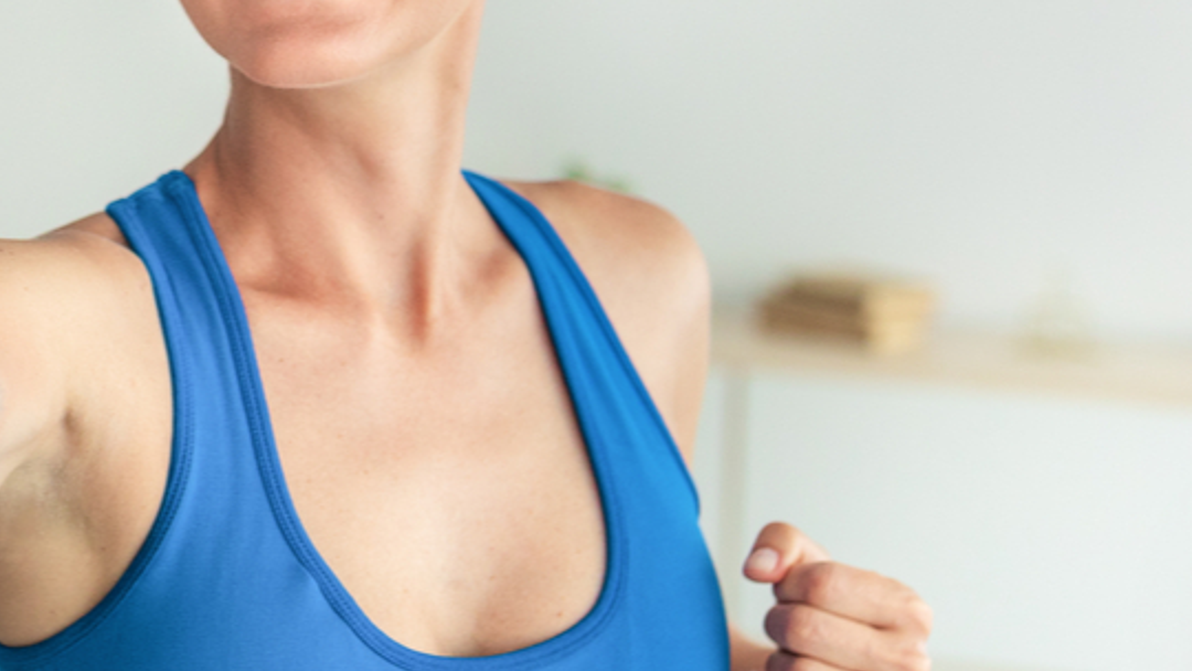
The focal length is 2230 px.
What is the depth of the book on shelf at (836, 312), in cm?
338.1
